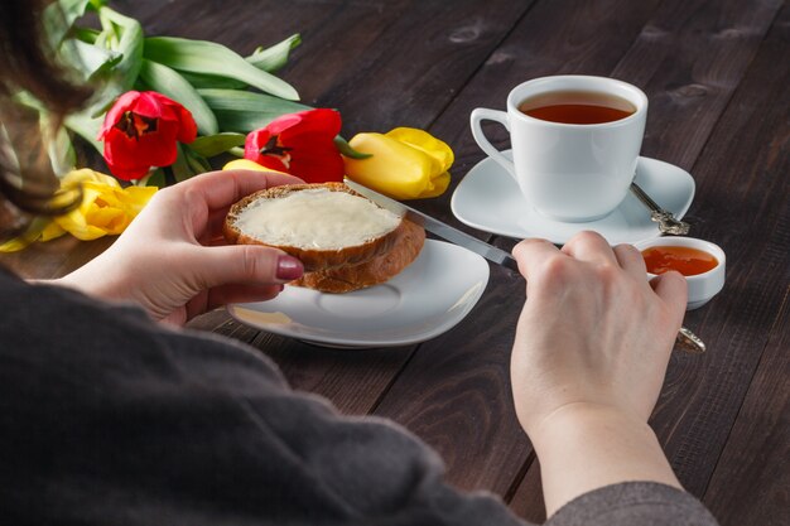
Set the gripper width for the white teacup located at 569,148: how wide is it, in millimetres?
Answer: Something like 93 mm.
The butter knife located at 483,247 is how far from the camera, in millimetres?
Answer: 880 mm, roughly.
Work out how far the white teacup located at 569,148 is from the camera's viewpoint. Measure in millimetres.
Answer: Roughly 920 mm from the viewpoint.
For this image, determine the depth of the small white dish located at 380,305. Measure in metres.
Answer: Approximately 0.875 m.
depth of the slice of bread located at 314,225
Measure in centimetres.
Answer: Around 88.8 cm.
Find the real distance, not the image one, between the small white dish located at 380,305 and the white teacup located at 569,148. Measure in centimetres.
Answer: Around 14.0 cm.
